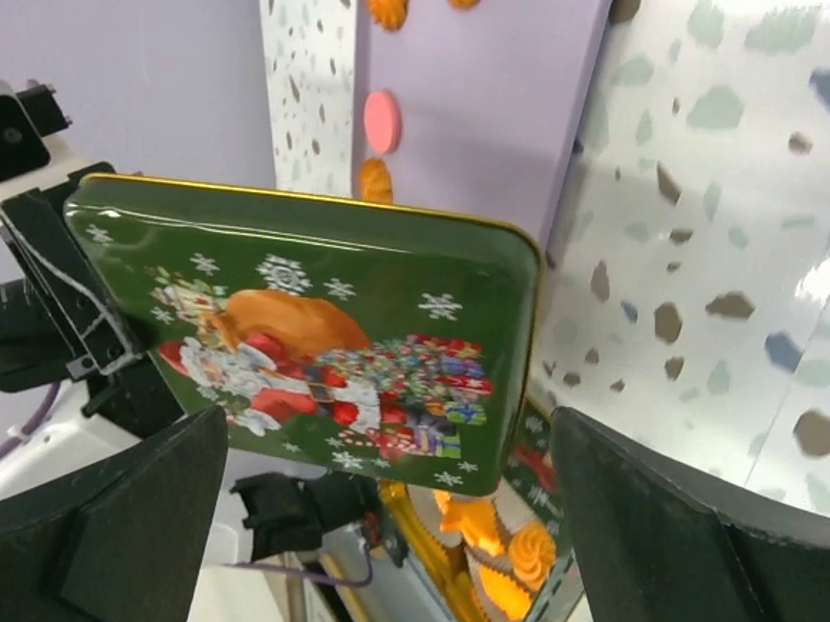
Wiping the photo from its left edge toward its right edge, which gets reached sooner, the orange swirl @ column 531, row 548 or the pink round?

the pink round

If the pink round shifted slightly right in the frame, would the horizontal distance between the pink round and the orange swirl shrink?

yes

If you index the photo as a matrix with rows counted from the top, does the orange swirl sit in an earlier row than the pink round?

no

